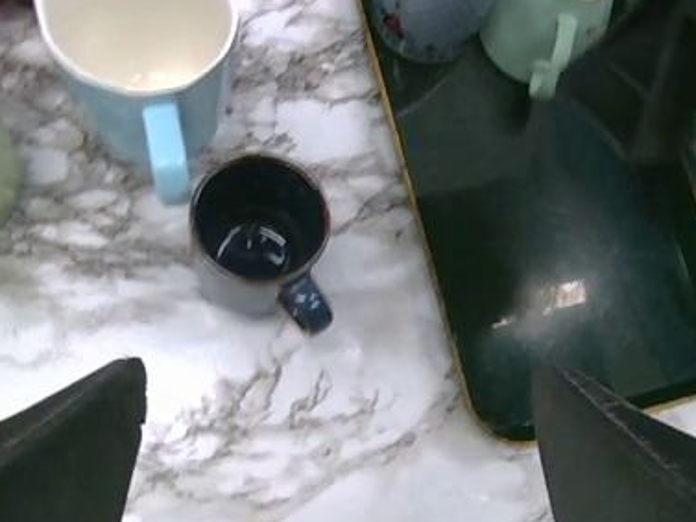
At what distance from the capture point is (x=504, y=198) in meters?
0.441

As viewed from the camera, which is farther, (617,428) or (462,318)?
(462,318)

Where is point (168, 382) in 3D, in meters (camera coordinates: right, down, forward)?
(-0.094, 0.064, 0.381)

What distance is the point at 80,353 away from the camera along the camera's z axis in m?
0.377

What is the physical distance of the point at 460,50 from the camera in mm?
454

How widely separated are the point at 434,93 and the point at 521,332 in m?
0.157

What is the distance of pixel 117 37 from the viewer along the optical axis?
1.045 ft

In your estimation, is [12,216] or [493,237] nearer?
[12,216]

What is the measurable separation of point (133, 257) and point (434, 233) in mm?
170

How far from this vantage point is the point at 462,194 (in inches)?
17.17

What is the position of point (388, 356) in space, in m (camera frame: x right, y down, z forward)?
(0.023, 0.054, 0.405)

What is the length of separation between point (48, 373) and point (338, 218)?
0.176 m

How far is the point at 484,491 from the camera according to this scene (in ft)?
1.294

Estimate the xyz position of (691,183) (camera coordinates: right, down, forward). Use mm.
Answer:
(214, -48, 445)

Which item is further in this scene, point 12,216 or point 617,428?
point 12,216

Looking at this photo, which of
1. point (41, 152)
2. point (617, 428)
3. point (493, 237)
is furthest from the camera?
point (493, 237)

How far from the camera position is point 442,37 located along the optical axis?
0.427 m

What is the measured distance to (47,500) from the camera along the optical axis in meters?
0.104

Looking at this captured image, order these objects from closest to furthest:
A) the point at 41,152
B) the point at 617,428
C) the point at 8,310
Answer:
1. the point at 617,428
2. the point at 8,310
3. the point at 41,152

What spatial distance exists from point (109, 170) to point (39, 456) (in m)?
0.324

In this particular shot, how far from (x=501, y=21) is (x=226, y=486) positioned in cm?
31.5

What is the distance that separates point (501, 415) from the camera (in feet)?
1.325

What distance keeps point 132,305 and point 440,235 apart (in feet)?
0.584
